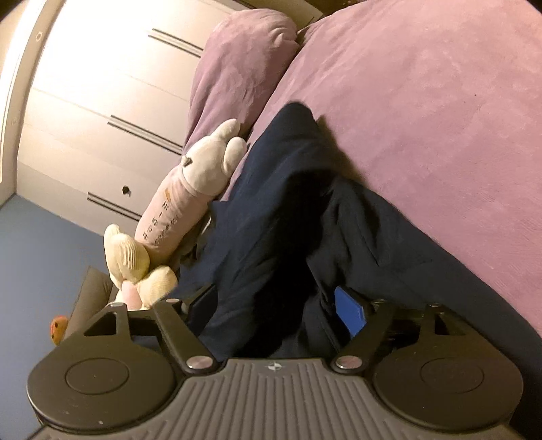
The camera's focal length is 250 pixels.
Now determine: the spot at pixel (x=105, y=209) or the white wardrobe at (x=102, y=85), which is farther from the camera?
The spot at pixel (x=105, y=209), I'd say.
Please give distance of the spot at pixel (x=82, y=214) from the garment at (x=288, y=210).
Estimated: 2.84 m.
What distance separates the spot at pixel (x=443, y=354) from the white wardrobe at (x=102, y=85)?
2.41 m or so.
What's the distance to the garment at (x=288, y=210) from the camera position?
The camera is 0.16 m from the garment at (x=288, y=210).
The spot at pixel (x=82, y=214) — depth?
Estimated at 2.12 m.
